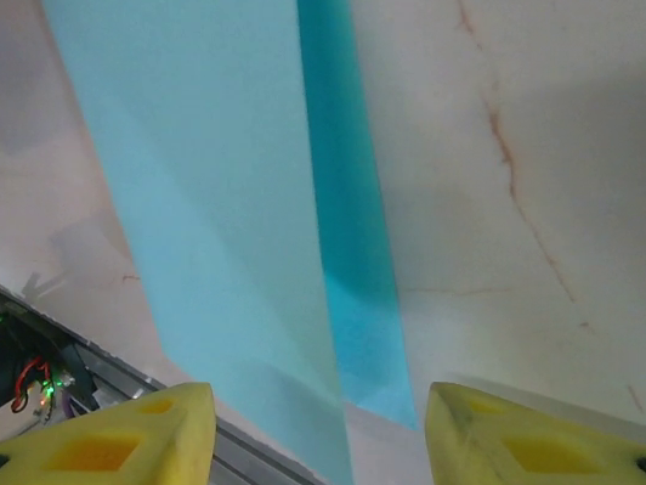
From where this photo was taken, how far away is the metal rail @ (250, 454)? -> About 8 in.
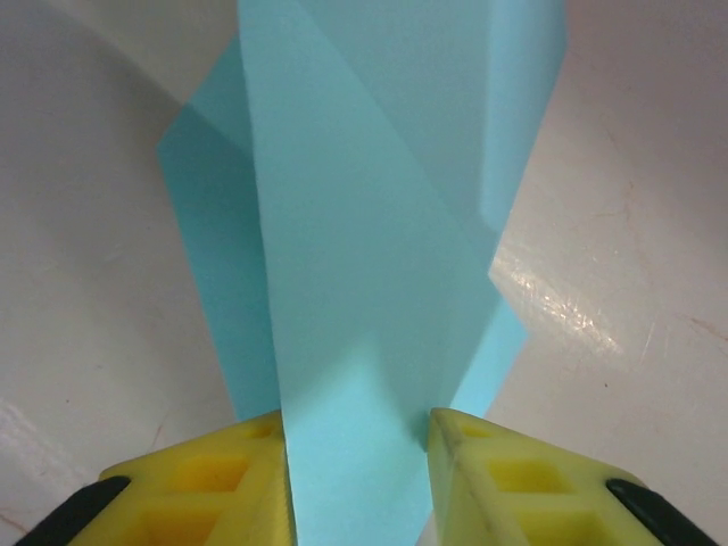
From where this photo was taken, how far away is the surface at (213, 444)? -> About 3 in.
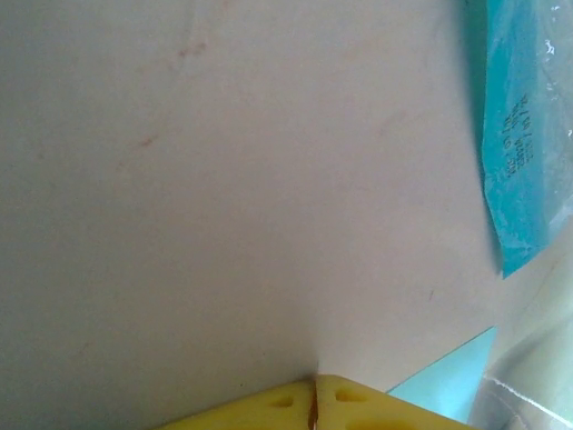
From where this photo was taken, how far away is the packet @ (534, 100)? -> About 4 in.
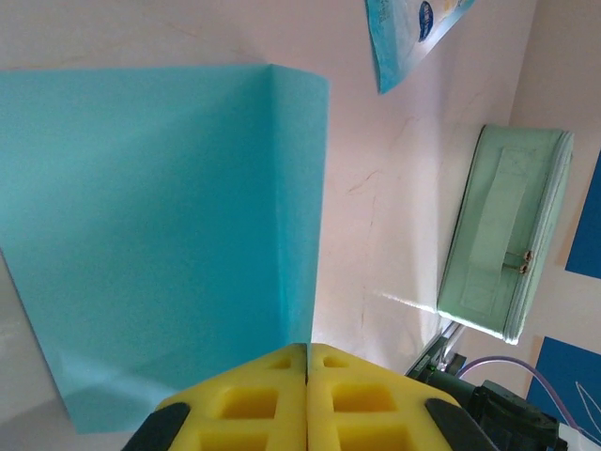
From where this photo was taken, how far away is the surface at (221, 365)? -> About 6 in.
